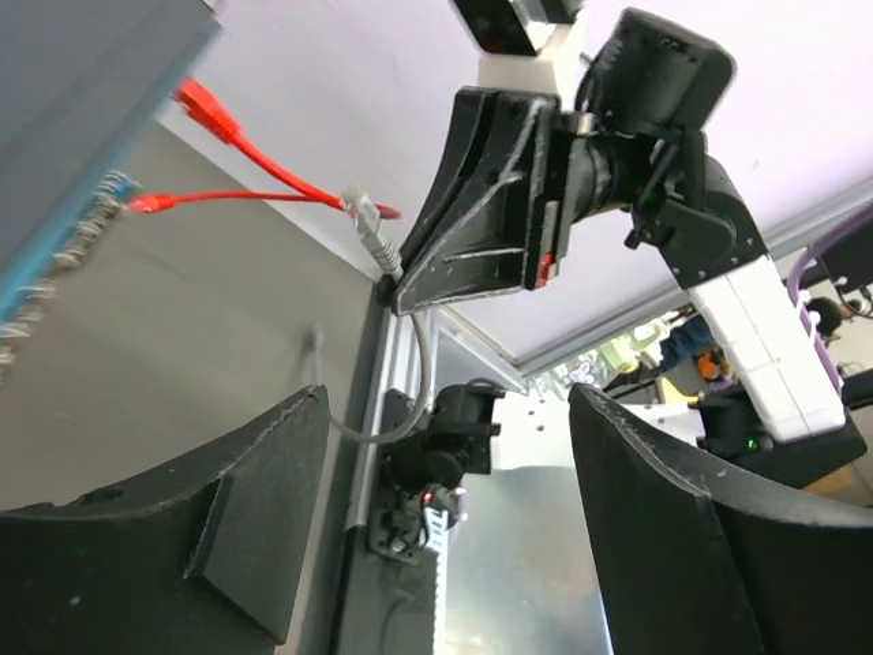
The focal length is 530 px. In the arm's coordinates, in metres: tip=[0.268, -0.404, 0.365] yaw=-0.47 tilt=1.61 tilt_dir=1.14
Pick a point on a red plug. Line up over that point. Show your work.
Red plug: pixel (201, 105)
Spot straight below the gripper: (61, 627)
Gap right in the picture ≈ -0.091 m (as if seen from straight overhead; perspective puts the point's pixel right of the landing spot)
Gap up in the picture ≈ 0.133 m
Picture right, in the arm's axes = (cos(yaw), sin(yaw)) = (cos(-0.47), sin(-0.47)) = (0.892, -0.453)
Picture up, in the arm's axes = (-sin(yaw), cos(yaw)) = (0.453, 0.892)
Move = gap right × picture right + gap up × picture up = -0.091 × (0.892, -0.453) + 0.133 × (0.453, 0.892) = (-0.021, 0.160) m
New position = tip + move = (0.268, -0.404) + (-0.021, 0.160) = (0.247, -0.244) m
Length of the move = √((-0.021)² + 0.160²) = 0.161 m
Lined up before moving (within 0.02 m)? 0.161 ≥ 0.02, so no
